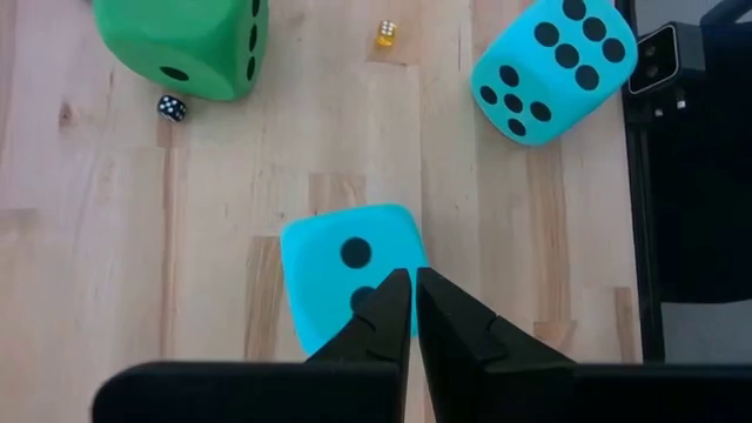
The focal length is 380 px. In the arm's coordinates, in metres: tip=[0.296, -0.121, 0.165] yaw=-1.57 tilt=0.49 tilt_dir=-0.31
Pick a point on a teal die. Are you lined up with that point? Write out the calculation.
Teal die: pixel (346, 247)
Going straight down, the gripper lands at: (369, 271)
Error right in the picture ≈ -0.013 m
Error up in the picture ≈ 0.013 m
Picture right, in the arm's axes = (cos(yaw), sin(yaw)) = (cos(-1.57), sin(-1.57)) = (0.001, -1.000)
Picture up, in the arm's axes = (-sin(yaw), cos(yaw)) = (1.000, 0.001)
Move = error right * picture right + error up * picture up = -0.013 * (0.001, -1.000) + 0.013 * (1.000, 0.001) = (0.013, 0.013) m
New position = tip + move = (0.296, -0.121) + (0.013, 0.013) = (0.309, -0.108) m
Length of the move = sqrt(0.013^2 + 0.013^2) = 0.018 m
Lined up (within 0.02 m)? 0.018 < 0.02, so yes
